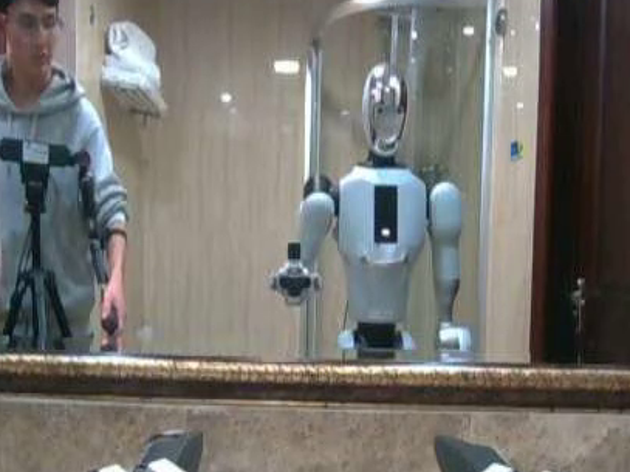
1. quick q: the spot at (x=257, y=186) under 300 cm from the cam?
yes
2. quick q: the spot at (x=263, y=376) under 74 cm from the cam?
yes
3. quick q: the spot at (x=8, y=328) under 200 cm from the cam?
yes
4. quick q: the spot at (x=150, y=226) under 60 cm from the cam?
no
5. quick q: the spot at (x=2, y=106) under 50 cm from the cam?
no
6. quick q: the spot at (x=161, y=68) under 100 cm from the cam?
no
